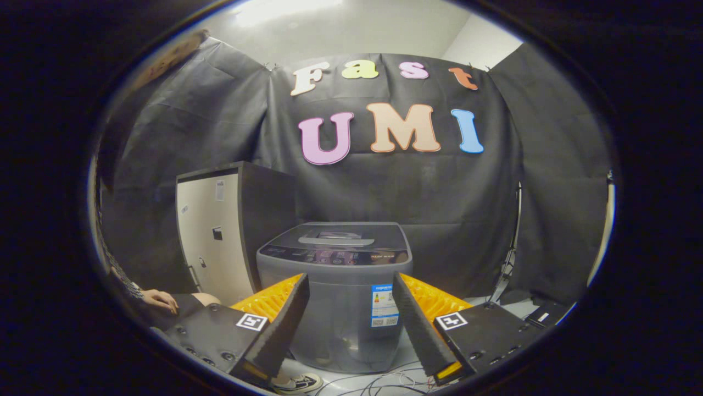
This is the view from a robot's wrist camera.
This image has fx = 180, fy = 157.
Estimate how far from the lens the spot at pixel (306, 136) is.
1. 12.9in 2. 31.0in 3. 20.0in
2
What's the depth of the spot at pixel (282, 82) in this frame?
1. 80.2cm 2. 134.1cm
1
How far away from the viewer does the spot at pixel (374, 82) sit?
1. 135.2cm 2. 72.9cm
2
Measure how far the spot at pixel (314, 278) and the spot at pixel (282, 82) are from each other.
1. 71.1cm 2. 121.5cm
2
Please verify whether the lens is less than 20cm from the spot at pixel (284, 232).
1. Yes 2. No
2
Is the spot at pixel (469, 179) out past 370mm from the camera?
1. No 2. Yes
2
